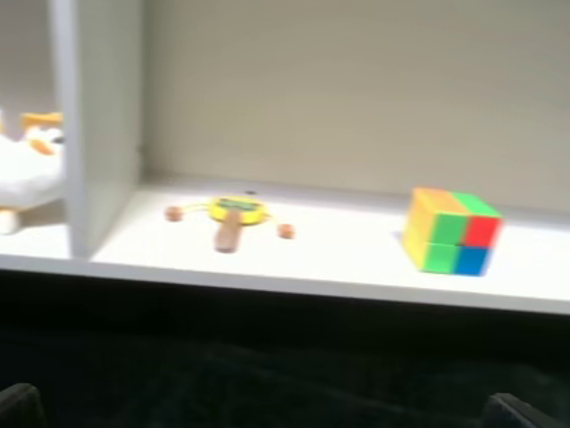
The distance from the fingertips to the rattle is 29.8 centimetres.
